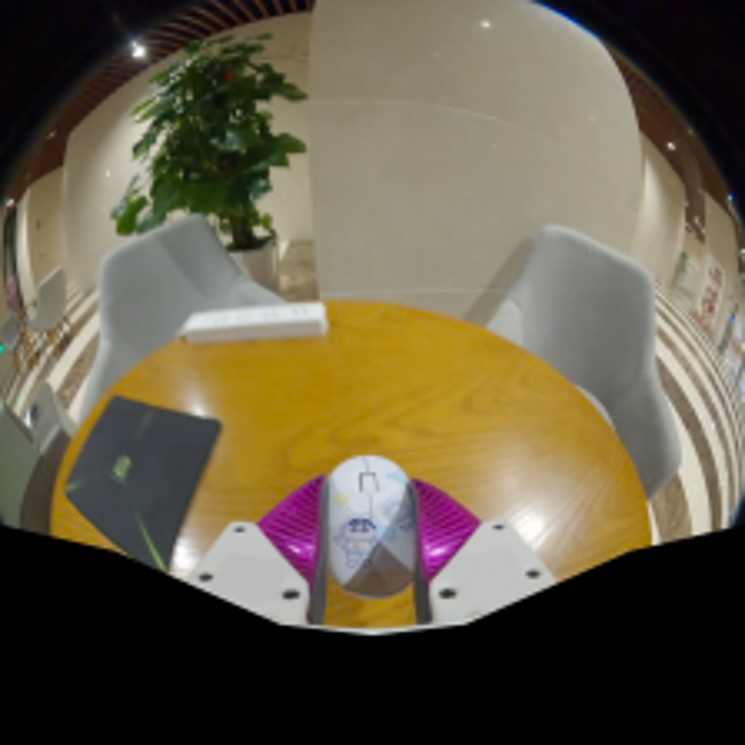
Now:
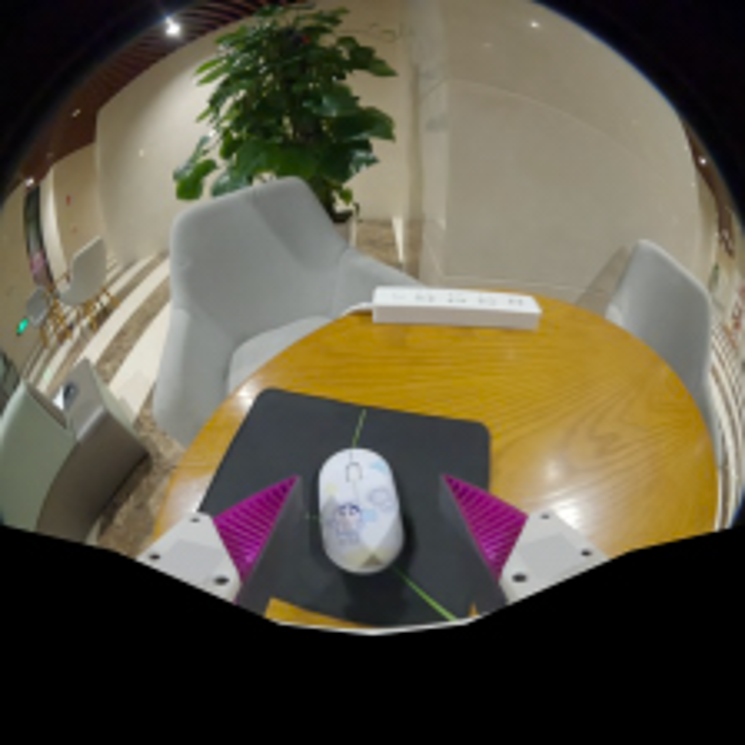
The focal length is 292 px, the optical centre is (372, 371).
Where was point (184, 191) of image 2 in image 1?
[122, 227]
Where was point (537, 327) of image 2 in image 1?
[324, 333]
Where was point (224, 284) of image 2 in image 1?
[138, 316]
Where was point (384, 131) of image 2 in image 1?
[279, 158]
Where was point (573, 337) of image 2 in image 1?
[370, 338]
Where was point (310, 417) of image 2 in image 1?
[127, 415]
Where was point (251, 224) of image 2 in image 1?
[159, 261]
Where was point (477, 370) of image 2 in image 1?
[240, 378]
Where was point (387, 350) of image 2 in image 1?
[186, 366]
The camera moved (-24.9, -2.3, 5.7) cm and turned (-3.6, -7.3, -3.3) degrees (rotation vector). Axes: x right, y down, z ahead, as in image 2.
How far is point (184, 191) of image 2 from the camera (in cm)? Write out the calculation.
Same point in image 1: (122, 227)
Lens distortion: too large to triangulate
Depth: about 97.5 cm
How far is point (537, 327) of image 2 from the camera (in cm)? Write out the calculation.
Same point in image 1: (324, 333)
Lens distortion: too large to triangulate
Depth: about 37.6 cm
